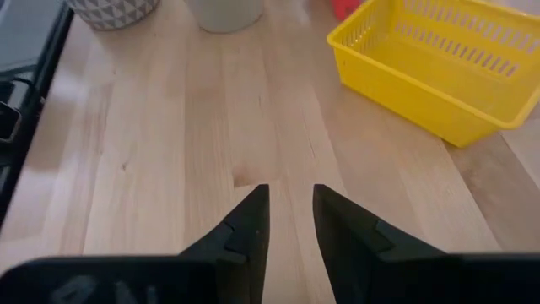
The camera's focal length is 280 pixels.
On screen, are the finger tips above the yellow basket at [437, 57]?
No.

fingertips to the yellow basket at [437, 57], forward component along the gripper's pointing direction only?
~199 millimetres.

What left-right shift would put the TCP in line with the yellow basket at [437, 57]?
Right: 159 millimetres.

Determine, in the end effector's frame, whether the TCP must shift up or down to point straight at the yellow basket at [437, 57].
Up.

